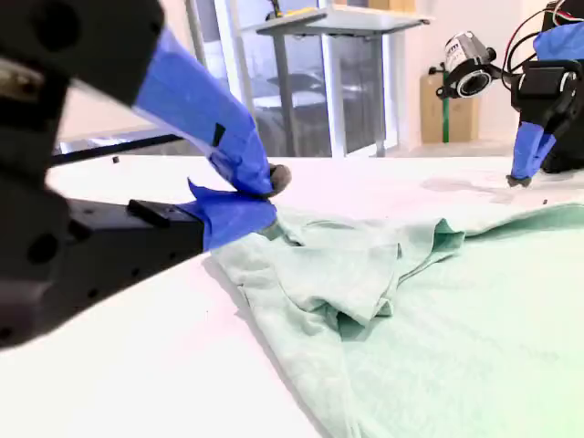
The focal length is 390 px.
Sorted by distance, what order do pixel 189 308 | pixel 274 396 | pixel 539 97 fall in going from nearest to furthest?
pixel 274 396, pixel 189 308, pixel 539 97

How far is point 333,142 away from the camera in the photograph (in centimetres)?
270.8

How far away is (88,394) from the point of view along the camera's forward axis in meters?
0.157

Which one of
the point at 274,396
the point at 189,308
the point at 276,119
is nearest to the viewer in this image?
the point at 274,396

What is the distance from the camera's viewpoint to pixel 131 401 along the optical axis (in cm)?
15.2

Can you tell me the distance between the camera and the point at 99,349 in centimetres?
18.5

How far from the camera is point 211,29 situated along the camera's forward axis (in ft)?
7.021

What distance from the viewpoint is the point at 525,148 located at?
0.337 m

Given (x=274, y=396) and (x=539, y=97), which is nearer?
(x=274, y=396)

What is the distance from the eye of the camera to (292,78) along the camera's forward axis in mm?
2411

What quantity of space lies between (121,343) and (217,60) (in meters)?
2.275

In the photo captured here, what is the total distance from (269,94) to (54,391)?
2.371 m

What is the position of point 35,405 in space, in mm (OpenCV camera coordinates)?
(-106, 82, 154)

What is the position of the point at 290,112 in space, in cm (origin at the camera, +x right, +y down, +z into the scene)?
(-13.5, -67.3, 244.3)

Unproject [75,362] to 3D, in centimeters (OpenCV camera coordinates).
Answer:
(-10.4, 7.4, 17.7)

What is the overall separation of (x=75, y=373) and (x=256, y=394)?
0.082 meters

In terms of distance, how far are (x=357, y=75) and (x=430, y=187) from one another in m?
2.467

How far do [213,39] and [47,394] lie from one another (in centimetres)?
232.3

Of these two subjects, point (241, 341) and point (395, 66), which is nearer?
point (241, 341)

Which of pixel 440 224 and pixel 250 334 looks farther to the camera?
pixel 440 224

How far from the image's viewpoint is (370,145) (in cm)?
290.9

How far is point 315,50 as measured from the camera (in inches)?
95.87

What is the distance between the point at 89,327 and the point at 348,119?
2.661 metres
